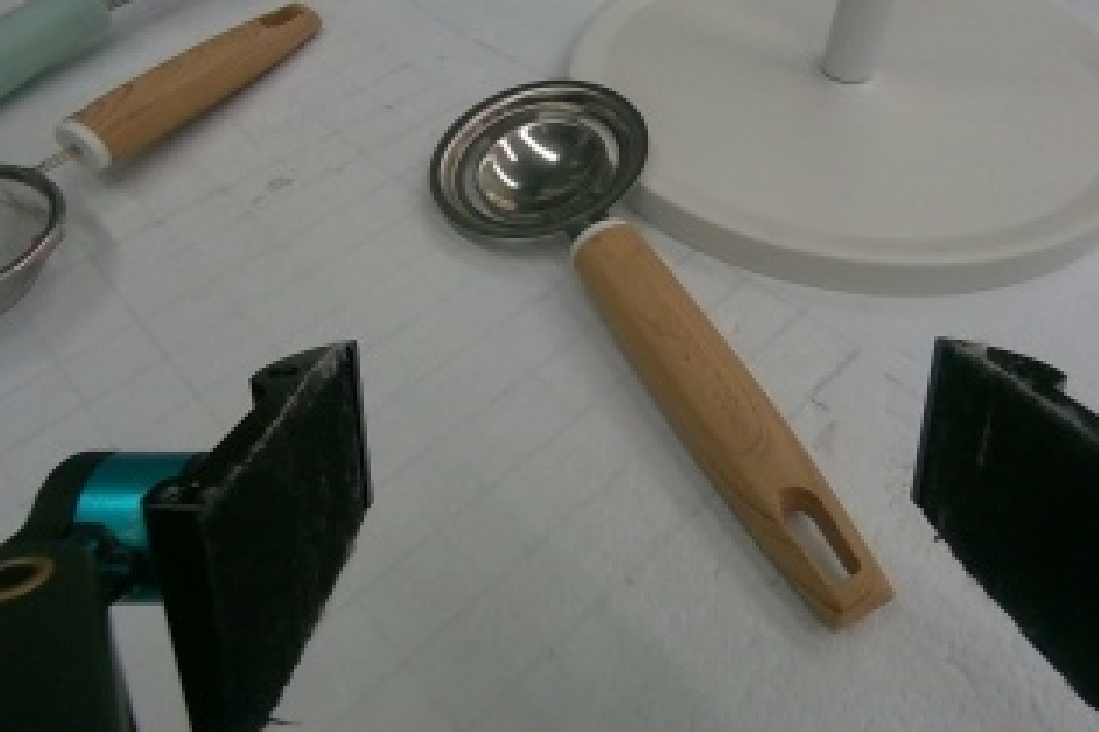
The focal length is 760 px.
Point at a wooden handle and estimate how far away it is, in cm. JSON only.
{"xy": [736, 436], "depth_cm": 17.8}
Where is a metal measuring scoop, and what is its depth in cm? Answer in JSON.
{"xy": [540, 155], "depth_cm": 25.3}
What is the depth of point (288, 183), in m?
0.267
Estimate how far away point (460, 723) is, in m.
0.154
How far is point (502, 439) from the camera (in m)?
0.197
